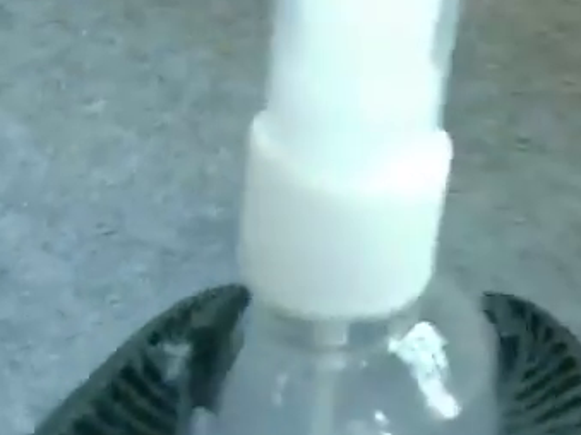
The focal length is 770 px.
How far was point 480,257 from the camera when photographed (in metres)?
0.229

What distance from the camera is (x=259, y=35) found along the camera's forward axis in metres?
0.315

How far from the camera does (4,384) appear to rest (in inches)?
8.19

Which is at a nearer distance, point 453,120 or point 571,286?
point 571,286

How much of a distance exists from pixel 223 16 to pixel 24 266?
144 millimetres

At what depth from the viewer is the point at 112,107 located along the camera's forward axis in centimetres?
28.6

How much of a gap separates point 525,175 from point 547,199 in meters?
0.012

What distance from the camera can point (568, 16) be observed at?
319 millimetres

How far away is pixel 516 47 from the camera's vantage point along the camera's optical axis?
0.995ft

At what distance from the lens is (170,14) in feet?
1.076

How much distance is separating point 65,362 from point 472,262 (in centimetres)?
11.6

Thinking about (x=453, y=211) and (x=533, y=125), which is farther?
(x=533, y=125)

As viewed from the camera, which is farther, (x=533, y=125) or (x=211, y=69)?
(x=211, y=69)

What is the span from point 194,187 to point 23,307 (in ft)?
0.205

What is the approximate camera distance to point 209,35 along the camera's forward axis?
1.038ft

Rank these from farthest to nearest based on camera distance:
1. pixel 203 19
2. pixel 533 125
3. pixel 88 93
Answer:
pixel 203 19, pixel 88 93, pixel 533 125

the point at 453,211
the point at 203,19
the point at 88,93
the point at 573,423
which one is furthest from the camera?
the point at 203,19

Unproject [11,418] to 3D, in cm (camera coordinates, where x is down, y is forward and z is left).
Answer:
(4.9, 20.1, 6.8)

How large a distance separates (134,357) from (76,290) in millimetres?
128

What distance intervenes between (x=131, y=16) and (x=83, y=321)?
0.517 feet

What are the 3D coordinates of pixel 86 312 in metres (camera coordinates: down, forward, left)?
(0.026, 0.222, 0.056)

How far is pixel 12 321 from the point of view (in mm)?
221

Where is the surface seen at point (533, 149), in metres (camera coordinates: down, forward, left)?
(-0.023, 0.260, -0.084)
